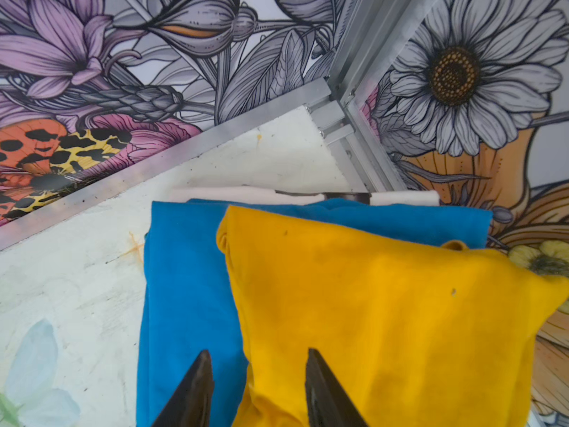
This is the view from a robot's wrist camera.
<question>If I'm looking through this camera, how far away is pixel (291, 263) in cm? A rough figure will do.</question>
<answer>The camera sees pixel (291, 263) at a depth of 13 cm.</answer>
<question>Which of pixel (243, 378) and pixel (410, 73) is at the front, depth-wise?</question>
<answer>The nearer to the camera, of pixel (243, 378) and pixel (410, 73), is pixel (243, 378).</answer>
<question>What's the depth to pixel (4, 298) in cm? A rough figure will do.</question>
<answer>Seen from the camera, pixel (4, 298) lies at a depth of 17 cm.</answer>
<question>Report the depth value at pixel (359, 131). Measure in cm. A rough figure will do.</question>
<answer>From where the picture was taken, pixel (359, 131) is about 32 cm away.</answer>
